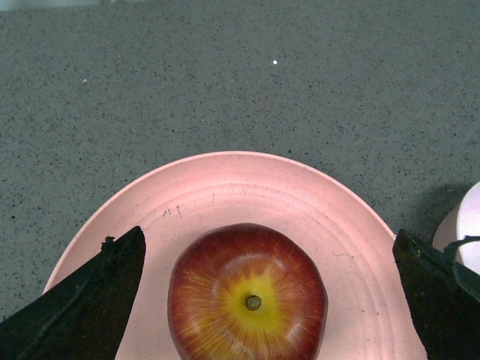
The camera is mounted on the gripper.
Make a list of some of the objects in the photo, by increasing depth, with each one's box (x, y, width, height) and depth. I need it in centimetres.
red apple: [168, 224, 160, 136], 12.4 cm
white cup: [433, 182, 47, 92], 18.1 cm
pink plate: [46, 152, 381, 208], 20.8 cm

